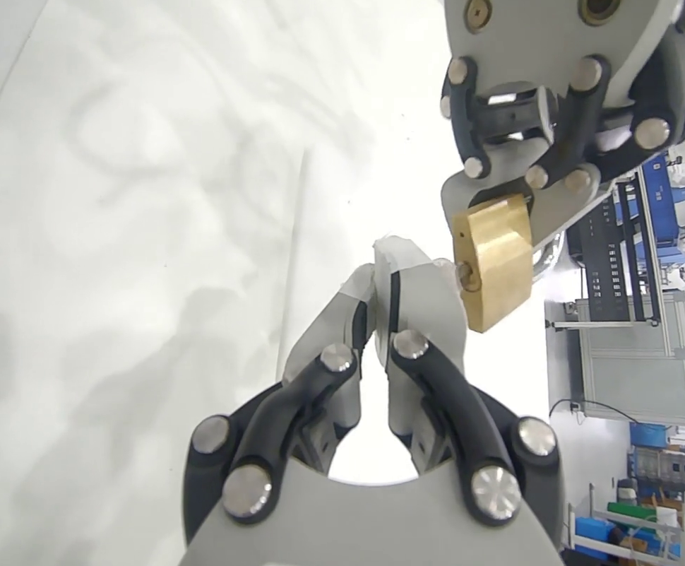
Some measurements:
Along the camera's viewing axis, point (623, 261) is 240.9 cm out.
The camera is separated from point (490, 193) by 13.6 cm.
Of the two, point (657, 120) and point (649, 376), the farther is point (649, 376).
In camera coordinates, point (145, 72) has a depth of 16.1 cm.
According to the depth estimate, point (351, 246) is 24.0 cm from the camera.
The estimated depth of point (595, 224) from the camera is 249.6 cm.
